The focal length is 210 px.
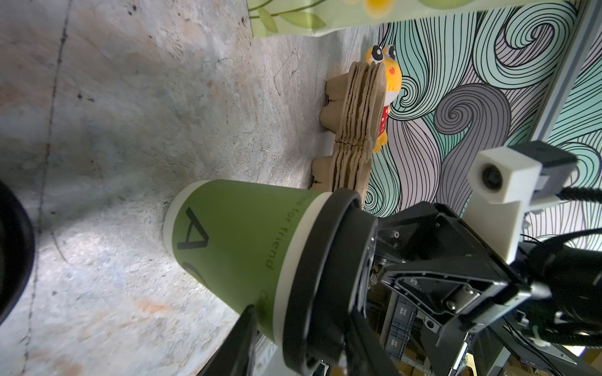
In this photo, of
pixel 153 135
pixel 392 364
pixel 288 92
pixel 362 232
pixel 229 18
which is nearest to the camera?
pixel 392 364

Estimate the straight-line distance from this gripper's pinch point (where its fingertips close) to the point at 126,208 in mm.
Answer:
105

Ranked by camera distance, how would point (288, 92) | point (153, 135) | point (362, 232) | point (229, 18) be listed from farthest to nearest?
point (288, 92), point (229, 18), point (153, 135), point (362, 232)

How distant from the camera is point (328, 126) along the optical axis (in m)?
0.321

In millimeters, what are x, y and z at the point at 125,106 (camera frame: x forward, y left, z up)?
(107, 87, 42)

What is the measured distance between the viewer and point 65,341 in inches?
4.08

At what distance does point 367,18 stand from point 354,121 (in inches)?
5.93

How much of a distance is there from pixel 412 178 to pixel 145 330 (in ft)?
2.462

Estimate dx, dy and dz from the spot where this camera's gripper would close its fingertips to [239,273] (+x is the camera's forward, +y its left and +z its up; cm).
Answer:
(0.3, 2.6, 1.7)

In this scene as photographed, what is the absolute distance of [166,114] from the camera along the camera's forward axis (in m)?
0.126

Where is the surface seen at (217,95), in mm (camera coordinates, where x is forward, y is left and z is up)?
(155, 58, 67)

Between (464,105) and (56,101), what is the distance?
767 mm

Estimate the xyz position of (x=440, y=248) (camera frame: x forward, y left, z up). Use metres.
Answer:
(0.205, -0.140, -0.050)

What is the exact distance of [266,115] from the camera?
0.687ft

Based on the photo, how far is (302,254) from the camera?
0.083m

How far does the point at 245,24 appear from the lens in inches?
6.47

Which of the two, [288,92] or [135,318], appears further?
[288,92]

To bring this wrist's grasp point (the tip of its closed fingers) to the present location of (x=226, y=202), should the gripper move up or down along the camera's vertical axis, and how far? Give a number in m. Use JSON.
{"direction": "up", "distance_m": 0.046}

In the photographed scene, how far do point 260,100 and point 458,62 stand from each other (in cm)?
62.9

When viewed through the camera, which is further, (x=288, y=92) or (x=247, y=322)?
(x=288, y=92)

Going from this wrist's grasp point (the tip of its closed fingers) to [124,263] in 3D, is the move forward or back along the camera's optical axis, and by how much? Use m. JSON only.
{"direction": "forward", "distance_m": 0.026}

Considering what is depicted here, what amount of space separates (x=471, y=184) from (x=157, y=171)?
238 millimetres

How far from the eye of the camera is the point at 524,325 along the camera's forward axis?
0.235 m

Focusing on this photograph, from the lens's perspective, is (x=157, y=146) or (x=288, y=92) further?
(x=288, y=92)

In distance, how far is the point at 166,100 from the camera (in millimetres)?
124

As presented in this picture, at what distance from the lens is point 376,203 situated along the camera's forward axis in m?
0.783

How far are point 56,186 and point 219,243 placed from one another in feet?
0.237
